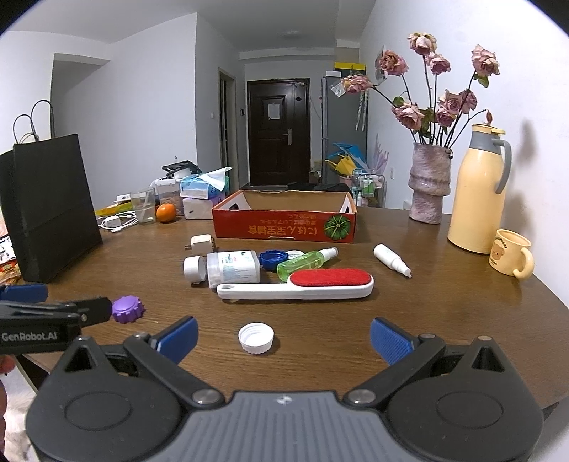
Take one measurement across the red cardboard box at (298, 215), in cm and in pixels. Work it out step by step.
Actual size ≈ 32.5 cm
Opposite edges: (212, 212), (356, 218)
Apparent size = √((356 - 212)² + (218 - 212)²) = 144 px
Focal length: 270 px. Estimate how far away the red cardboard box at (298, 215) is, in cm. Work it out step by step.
Depth = focal length · actual size / apparent size = 270 · 32.5 / 144 = 60.9 cm
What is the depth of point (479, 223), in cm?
50.2
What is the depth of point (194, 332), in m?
0.125
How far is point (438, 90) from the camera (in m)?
0.973
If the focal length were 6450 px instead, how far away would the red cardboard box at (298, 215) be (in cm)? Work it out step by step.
Depth = focal length · actual size / apparent size = 6450 · 32.5 / 144 = 1455.7 cm
